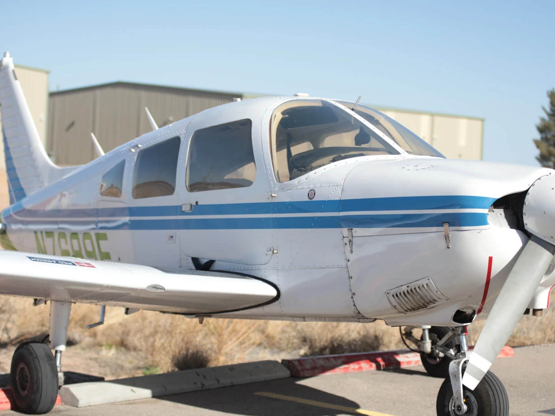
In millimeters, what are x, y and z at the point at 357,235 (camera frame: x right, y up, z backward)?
(561, -192, -4454)

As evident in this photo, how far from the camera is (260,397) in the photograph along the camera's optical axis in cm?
612

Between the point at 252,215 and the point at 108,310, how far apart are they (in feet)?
29.7

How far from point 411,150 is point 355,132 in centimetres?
48

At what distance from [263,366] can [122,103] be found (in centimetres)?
3328

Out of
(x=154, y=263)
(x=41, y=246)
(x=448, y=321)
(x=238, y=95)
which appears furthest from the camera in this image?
(x=238, y=95)

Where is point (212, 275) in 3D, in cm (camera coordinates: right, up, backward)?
(-54, -56, -527)

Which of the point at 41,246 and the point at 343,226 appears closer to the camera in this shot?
the point at 343,226

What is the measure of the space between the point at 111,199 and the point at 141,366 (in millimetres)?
3191

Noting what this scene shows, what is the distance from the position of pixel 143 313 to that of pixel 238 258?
22.3ft

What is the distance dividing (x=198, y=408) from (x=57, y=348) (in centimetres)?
143

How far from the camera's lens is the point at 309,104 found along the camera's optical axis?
5.42 meters

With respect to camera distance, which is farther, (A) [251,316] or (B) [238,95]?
(B) [238,95]

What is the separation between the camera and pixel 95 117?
130ft

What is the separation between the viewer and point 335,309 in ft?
15.5

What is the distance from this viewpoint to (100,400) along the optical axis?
19.0 feet

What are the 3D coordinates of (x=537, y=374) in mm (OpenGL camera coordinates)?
(2892, -1845, -7019)

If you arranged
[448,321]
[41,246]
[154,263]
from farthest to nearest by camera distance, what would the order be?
[41,246] > [154,263] > [448,321]

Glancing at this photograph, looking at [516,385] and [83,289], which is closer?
[83,289]

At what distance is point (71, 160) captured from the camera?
4294cm

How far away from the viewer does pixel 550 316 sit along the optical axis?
10.6 metres

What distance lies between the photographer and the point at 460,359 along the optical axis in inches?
166

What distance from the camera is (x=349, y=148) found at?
4.99 metres
